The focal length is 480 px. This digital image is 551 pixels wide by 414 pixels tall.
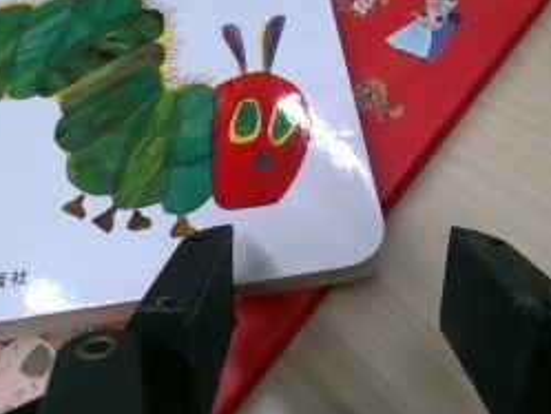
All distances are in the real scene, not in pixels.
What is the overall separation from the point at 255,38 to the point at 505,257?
9.9 cm

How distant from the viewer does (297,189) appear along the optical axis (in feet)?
0.399

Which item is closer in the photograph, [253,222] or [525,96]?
[253,222]

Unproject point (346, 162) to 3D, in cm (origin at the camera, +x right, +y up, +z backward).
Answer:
(1.8, 1.1, -12.2)

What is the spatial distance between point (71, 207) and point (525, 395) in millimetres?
102

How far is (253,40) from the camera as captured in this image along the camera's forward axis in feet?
0.470

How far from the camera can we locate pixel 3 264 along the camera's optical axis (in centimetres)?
10.9

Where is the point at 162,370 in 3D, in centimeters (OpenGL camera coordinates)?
(-1.6, -2.3, -6.8)

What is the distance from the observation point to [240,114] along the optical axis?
128mm

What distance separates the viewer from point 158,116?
0.431 ft

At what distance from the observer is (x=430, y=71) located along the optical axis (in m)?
0.144

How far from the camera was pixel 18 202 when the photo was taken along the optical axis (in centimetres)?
12.1

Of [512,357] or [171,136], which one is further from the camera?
[171,136]

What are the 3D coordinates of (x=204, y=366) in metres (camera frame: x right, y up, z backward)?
(-0.011, -0.024, -0.072)

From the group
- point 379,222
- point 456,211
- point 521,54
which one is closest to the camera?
point 379,222

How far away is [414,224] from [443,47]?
0.196 feet

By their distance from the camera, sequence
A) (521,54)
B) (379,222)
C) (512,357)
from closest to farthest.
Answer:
(512,357), (379,222), (521,54)

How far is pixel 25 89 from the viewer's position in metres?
0.151

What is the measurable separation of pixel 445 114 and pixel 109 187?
92 mm

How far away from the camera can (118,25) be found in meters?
0.162

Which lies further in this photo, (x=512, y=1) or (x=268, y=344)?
(x=512, y=1)

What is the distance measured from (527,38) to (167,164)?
11.8cm

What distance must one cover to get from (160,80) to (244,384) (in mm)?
87
